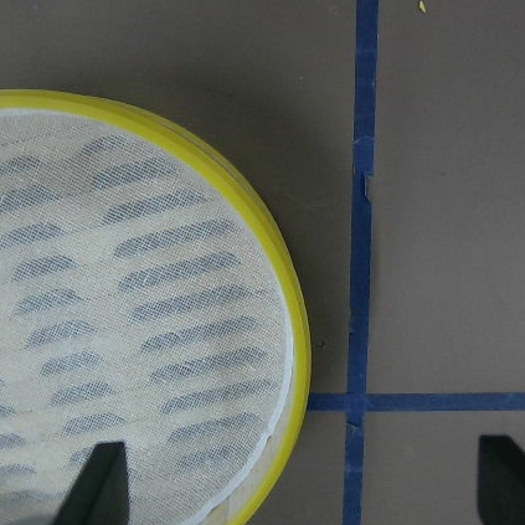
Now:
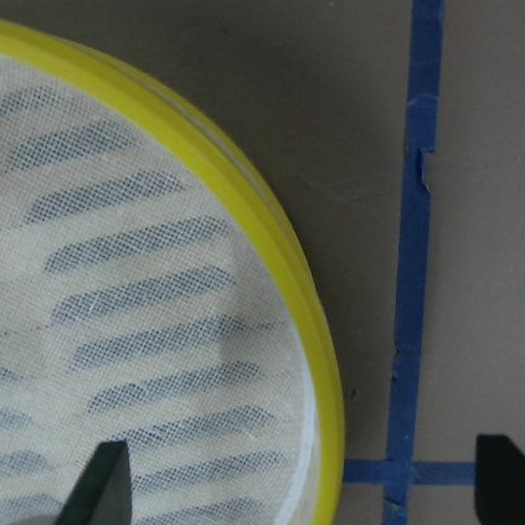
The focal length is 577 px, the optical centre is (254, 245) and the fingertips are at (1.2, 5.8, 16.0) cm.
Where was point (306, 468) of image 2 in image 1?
[287, 388]
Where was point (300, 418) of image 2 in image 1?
[284, 353]
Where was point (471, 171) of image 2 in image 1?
[398, 188]
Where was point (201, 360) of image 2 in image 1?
[217, 315]
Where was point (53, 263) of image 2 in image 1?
[120, 251]
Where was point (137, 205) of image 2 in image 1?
[175, 212]
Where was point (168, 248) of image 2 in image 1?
[195, 240]
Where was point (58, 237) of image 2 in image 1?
[124, 233]
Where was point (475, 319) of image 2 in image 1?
[406, 290]
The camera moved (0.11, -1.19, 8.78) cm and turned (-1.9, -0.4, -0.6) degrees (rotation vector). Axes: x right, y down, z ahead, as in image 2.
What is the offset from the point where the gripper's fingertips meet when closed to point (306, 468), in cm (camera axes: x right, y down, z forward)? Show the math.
Match in image 1: (287, 388)
Lens distortion: small
Without the rotation = (287, 388) rotated by (1.9, 0.4, 0.6) degrees = (289, 368)
Shift in y = 368 - 468 = -100 px
Pixels from centre = 368 - 245 = 123 px
Depth = (focal length * move down - pixels from centre * move ahead) / shift = (577 * (-1.19) - 123 * 8.78) / (-100) = (-686.63 - 1079.94) / (-100) = -1766.57 / (-100) = 17.7 cm
Right of the camera = (x - centre x) * depth / focal length = (306 - 254) * 17.7 / 577 = 1.6 cm
Down from the camera = (y - centre y) * depth / focal length = (468 - 245) * 17.7 / 577 = 6.8 cm
From the fingertips = (right, down, depth) - fingertips = (1.6, 6.8, 17.7) - (1.2, 5.8, 16.0) = (0.4, 1.0, 1.7) cm
Between the fingers? no
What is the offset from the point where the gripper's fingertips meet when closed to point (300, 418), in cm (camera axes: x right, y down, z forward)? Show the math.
Match in image 1: (284, 353)
Lens distortion: small
Without the rotation = (284, 353) rotated by (1.9, 0.4, 0.6) degrees = (287, 334)
Shift in y = 334 - 418 = -84 px
Pixels from centre = 334 - 245 = 89 px
Depth = (focal length * move down - pixels from centre * move ahead) / shift = (577 * (-1.19) - 89 * 8.78) / (-84) = (-686.63 - 781.42) / (-84) = -1468.05 / (-84) = 17.5 cm
Right of the camera = (x - centre x) * depth / focal length = (300 - 254) * 17.5 / 577 = 1.4 cm
Down from the camera = (y - centre y) * depth / focal length = (418 - 245) * 17.5 / 577 = 5.2 cm
From the fingertips = (right, down, depth) - fingertips = (1.4, 5.2, 17.5) - (1.2, 5.8, 16.0) = (0.2, -0.6, 1.5) cm
Between the fingers? no
